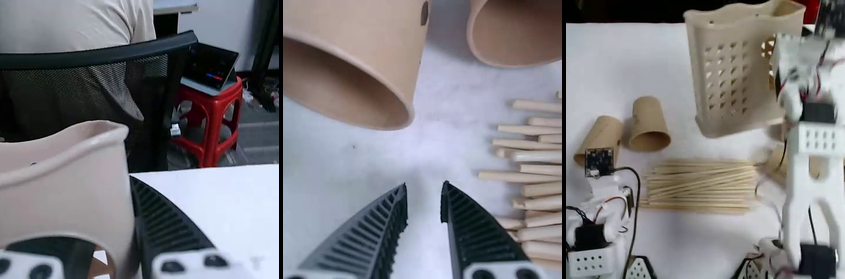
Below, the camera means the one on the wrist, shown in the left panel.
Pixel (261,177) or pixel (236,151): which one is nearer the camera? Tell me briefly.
Pixel (261,177) is closest.
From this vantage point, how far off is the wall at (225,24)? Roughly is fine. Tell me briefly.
Close to 1.5 m.
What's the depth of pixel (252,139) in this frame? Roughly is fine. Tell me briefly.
Approximately 1.5 m.
